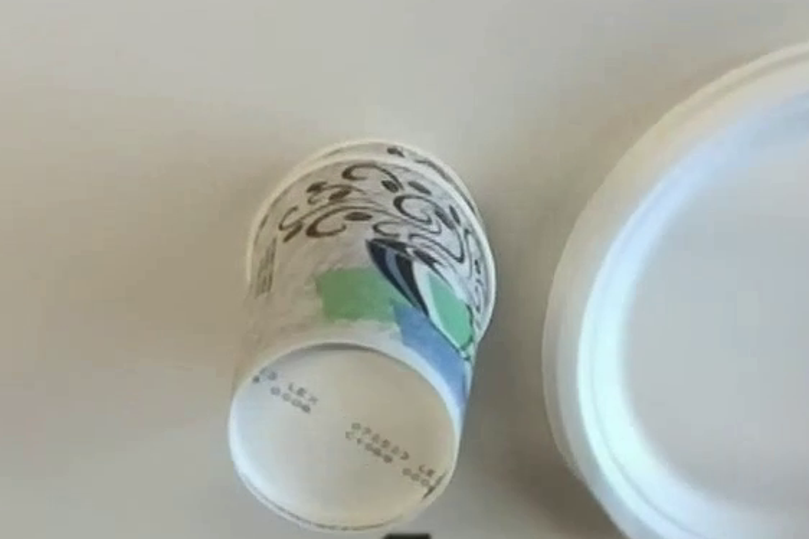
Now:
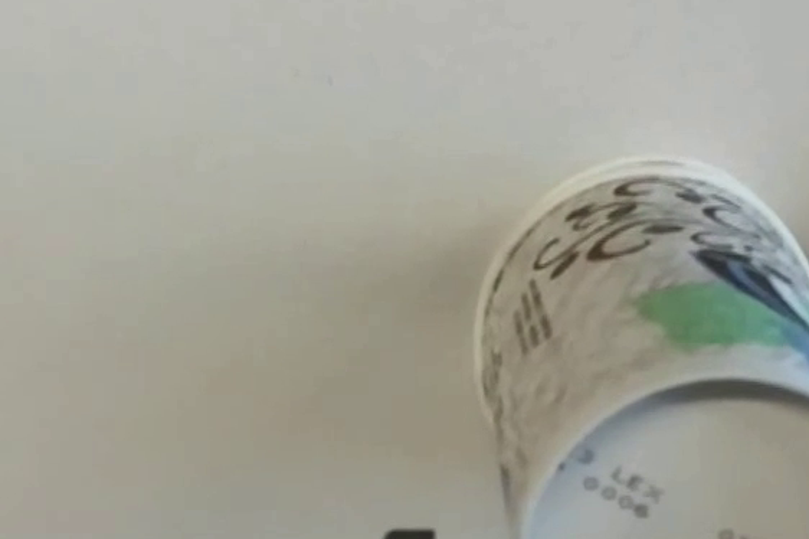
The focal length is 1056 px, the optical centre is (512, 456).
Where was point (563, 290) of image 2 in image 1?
[285, 255]
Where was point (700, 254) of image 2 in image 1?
[372, 242]
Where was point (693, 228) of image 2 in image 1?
[378, 217]
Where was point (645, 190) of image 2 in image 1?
[362, 176]
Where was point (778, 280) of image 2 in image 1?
[421, 263]
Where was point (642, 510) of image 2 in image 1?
[306, 408]
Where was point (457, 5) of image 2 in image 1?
[239, 11]
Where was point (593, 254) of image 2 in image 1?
[310, 230]
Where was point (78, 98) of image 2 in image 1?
out of view
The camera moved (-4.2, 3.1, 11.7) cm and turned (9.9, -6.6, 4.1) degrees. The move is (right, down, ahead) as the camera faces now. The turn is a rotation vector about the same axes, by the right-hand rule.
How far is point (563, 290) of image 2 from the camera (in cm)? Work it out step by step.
In image 1: (285, 255)
Lens distortion: small
Corrected for the turn = (285, 255) rotated by (-9.9, 6.6, -4.1) degrees = (406, 454)
Shift in y = 454 − 290 = 164 px
Pixels from centre = 454 − 456 = -2 px
Depth = (focal length × move down − pixels from centre × move ahead) / shift = (1056 × 3.1 − (-2) × 11.7) / 164 = (3273.6 − (-23.4)) / 164 = 3297 / 164 = 20.1 cm
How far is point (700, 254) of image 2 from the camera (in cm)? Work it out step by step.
In image 1: (372, 242)
Lens distortion: small
Corrected for the turn = (372, 242) rotated by (-9.9, 6.6, -4.1) degrees = (488, 434)
Shift in x = 488 − 700 = -212 px
Pixels from centre = 488 − 512 = -24 px
Depth = (focal length × move right − pixels from centre × move ahead) / shift = (1056 × (-4.2) − (-24) × 11.7) / (-212) = (-4435.2 − (-280.8)) / (-212) = -4154.4 / (-212) = 19.6 cm
